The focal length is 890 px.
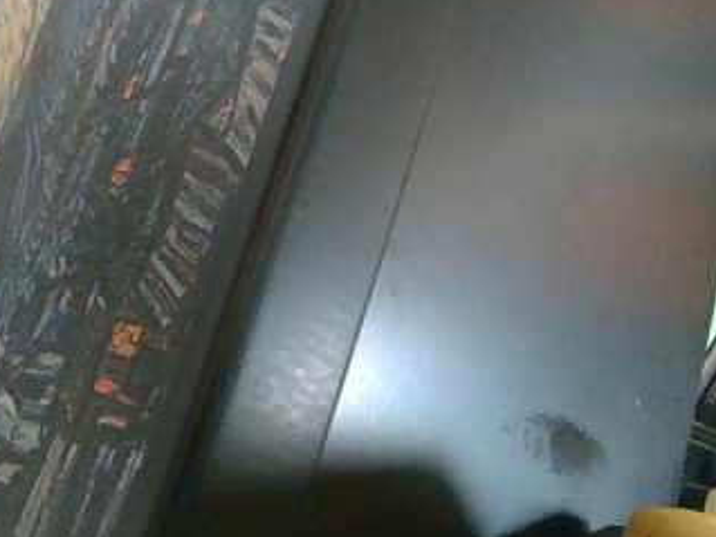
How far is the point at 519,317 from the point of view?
0.106 metres

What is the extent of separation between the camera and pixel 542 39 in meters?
0.107

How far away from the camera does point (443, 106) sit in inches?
3.76

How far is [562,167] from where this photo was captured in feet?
0.362

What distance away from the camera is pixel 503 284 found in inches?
4.06

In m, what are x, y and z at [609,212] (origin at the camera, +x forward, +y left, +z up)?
(0.118, -0.031, 0.007)

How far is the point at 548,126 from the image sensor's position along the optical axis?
108 mm

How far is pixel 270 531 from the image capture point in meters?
0.082

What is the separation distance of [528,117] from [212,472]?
0.055 m

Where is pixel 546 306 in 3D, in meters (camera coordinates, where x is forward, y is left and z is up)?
(0.109, -0.022, -0.004)

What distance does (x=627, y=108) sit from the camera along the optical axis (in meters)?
0.121

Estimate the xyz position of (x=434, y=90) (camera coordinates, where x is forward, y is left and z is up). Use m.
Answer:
(0.094, -0.008, 0.019)

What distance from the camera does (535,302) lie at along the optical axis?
4.23 inches
